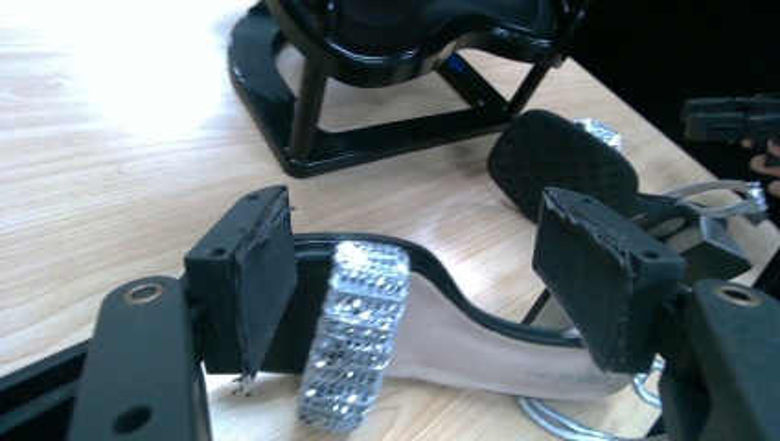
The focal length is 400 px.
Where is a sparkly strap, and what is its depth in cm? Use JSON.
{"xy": [359, 331], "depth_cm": 15.2}
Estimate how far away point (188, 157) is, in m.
0.28
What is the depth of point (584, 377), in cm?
21.2
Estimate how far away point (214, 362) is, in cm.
7.8
